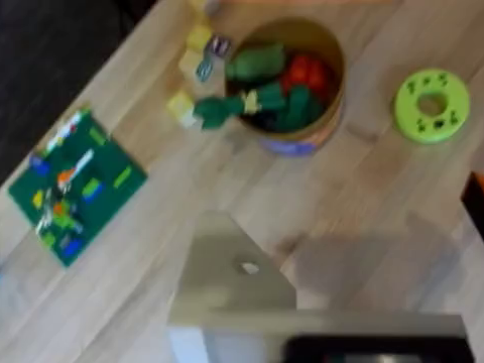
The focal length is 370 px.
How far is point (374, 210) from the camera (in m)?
0.45
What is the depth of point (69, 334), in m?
0.47
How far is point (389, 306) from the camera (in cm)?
42.0
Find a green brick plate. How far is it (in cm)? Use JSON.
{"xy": [74, 187], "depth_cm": 52.7}
